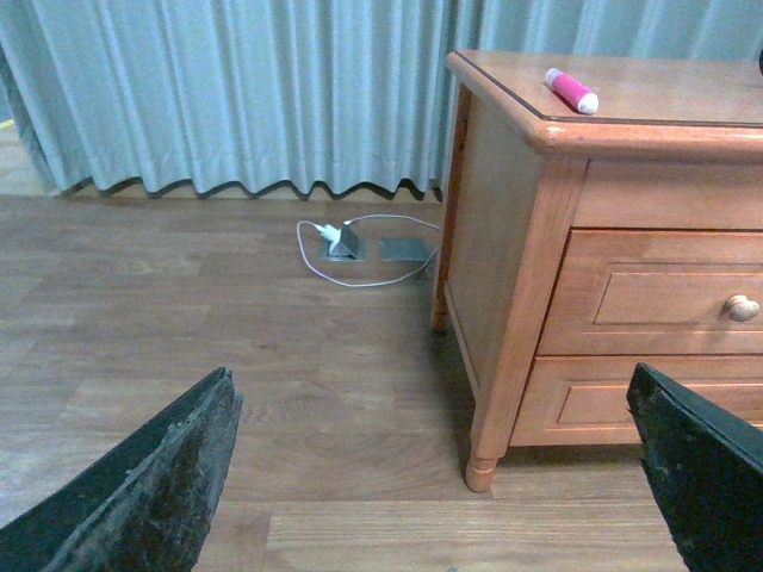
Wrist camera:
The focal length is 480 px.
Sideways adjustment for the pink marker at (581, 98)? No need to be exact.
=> The left-right offset of the pink marker at (581, 98) with respect to the end effector is 147 millimeters to the right.
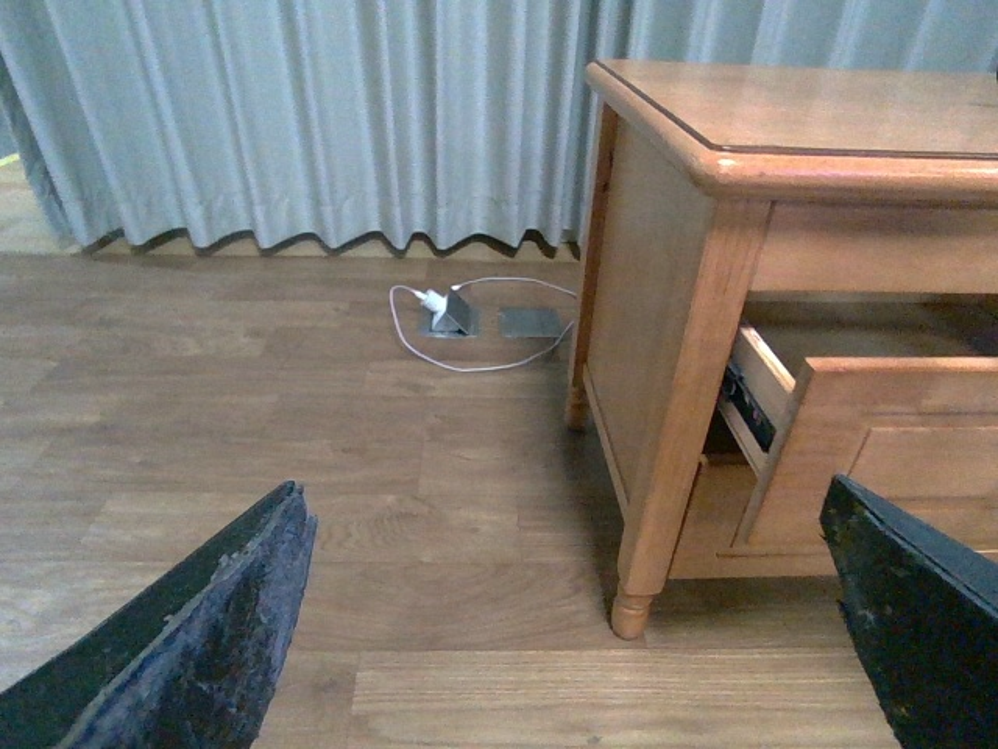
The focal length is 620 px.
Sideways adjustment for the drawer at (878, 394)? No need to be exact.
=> The left-right offset of the drawer at (878, 394) with respect to the end effector is 200 millimeters to the right.
